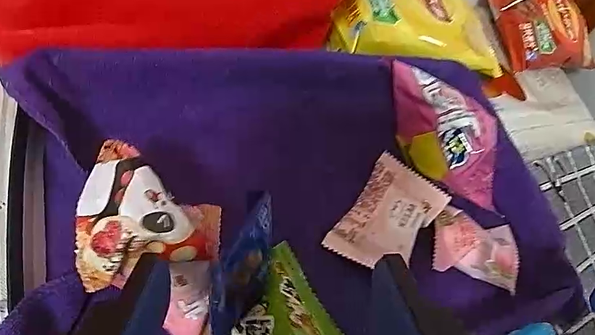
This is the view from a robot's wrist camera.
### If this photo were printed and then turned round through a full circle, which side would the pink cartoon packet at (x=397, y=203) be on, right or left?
right

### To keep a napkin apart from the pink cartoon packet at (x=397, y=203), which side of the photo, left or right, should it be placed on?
left

